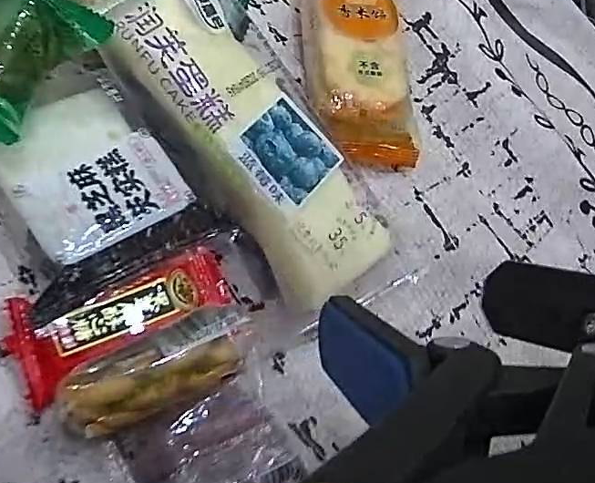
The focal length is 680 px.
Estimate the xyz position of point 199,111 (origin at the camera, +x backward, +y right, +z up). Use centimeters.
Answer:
(-20.5, -3.0, 4.0)

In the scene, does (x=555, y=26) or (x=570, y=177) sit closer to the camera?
(x=570, y=177)

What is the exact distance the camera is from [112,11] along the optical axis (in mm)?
210

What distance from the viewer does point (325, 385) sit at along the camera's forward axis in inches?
9.19

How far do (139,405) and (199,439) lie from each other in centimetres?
2.3

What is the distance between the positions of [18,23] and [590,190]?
247 millimetres

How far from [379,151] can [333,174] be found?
0.038m

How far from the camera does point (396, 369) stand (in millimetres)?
112

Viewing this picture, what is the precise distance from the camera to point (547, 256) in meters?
0.281

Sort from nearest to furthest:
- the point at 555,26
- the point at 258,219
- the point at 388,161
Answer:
the point at 258,219 < the point at 388,161 < the point at 555,26

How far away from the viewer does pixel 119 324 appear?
0.644 feet

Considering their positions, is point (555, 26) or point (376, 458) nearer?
point (376, 458)

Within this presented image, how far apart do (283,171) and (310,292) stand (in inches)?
1.53

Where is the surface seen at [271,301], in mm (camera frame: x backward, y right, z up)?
(-238, -9, -21)

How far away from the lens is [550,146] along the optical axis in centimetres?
28.7

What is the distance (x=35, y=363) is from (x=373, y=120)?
0.474 ft

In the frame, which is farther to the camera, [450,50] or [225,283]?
[450,50]

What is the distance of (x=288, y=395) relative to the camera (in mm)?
227

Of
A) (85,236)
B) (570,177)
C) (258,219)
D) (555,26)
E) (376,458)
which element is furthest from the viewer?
(555,26)

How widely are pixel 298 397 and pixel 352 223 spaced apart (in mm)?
61

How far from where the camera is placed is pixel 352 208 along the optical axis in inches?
8.84

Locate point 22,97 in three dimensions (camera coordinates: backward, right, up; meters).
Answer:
(-0.191, -0.083, 0.043)

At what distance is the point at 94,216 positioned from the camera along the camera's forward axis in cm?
19.3
